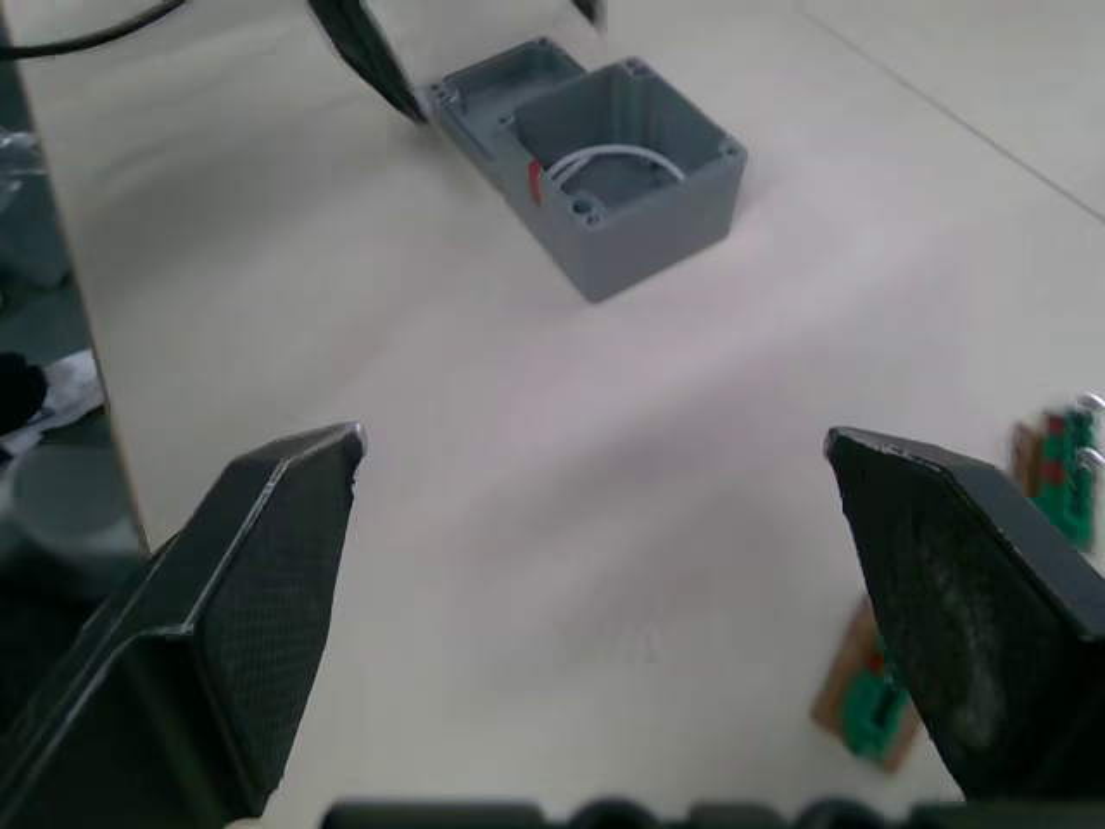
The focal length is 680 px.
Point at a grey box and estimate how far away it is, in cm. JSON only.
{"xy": [618, 220], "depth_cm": 24.0}
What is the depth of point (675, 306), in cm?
26.0
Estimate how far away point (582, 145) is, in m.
0.30
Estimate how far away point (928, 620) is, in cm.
7.7
